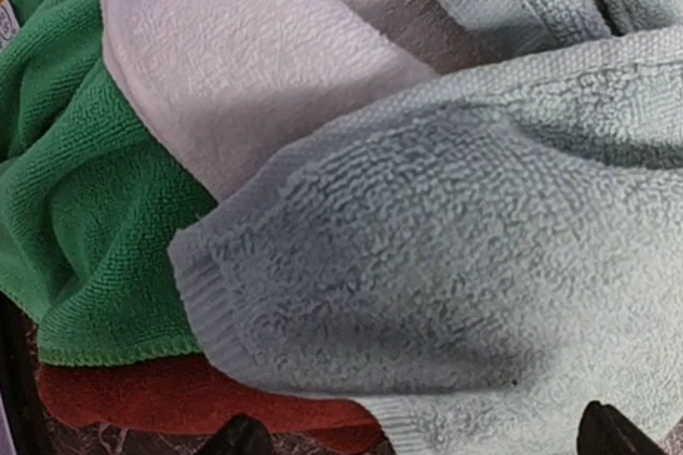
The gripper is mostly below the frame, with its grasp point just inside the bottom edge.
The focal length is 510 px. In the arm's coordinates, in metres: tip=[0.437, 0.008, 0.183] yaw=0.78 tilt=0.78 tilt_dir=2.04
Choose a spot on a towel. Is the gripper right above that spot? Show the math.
Towel: at (73, 205)
Where the gripper would land: (390, 414)
Offset right in the image ~ -0.094 m
Offset up in the image ~ 0.053 m
Image right, in the arm's axes = (cos(yaw), sin(yaw)) = (cos(0.78), sin(0.78)) = (0.711, 0.703)
Image up, in the arm's axes = (-sin(yaw), cos(yaw)) = (-0.703, 0.711)
Move = offset right * image right + offset up * image up = -0.094 * (0.711, 0.703) + 0.053 * (-0.703, 0.711) = (-0.104, -0.028) m
Goal = tip + move = (0.437, 0.008) + (-0.104, -0.028) = (0.333, -0.020) m
Length of the move = sqrt((-0.104)**2 + (-0.028)**2) = 0.108 m
Lined up (within 0.02 m)? 0.108 >= 0.02, so no
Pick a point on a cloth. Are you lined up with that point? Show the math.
Cloth: at (540, 233)
Where the gripper would land: (390, 414)
Offset right in the image ~ 0.016 m
Offset up in the image ~ 0.039 m
Image right, in the arm's axes = (cos(yaw), sin(yaw)) = (cos(0.78), sin(0.78)) = (0.711, 0.703)
Image up, in the arm's axes = (-sin(yaw), cos(yaw)) = (-0.703, 0.711)
Move = offset right * image right + offset up * image up = 0.016 * (0.711, 0.703) + 0.039 * (-0.703, 0.711) = (-0.016, 0.039) m
Goal = tip + move = (0.437, 0.008) + (-0.016, 0.039) = (0.421, 0.047) m
Length of the move = sqrt((-0.016)**2 + 0.039**2) = 0.042 m
Lined up (within 0.02 m)? 0.042 >= 0.02, so no
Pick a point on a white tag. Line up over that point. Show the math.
White tag: at (3, 27)
Where the gripper would land: (390, 414)
Offset right in the image ~ -0.189 m
Offset up in the image ~ 0.157 m
Image right, in the arm's axes = (cos(yaw), sin(yaw)) = (cos(0.78), sin(0.78)) = (0.711, 0.703)
Image up, in the arm's axes = (-sin(yaw), cos(yaw)) = (-0.703, 0.711)
Move = offset right * image right + offset up * image up = -0.189 * (0.711, 0.703) + 0.157 * (-0.703, 0.711) = (-0.245, -0.021) m
Goal = tip + move = (0.437, 0.008) + (-0.245, -0.021) = (0.192, -0.013) m
Length of the move = sqrt((-0.245)**2 + (-0.021)**2) = 0.246 m
Already lined up (within 0.02 m)? 0.246 >= 0.02, so no
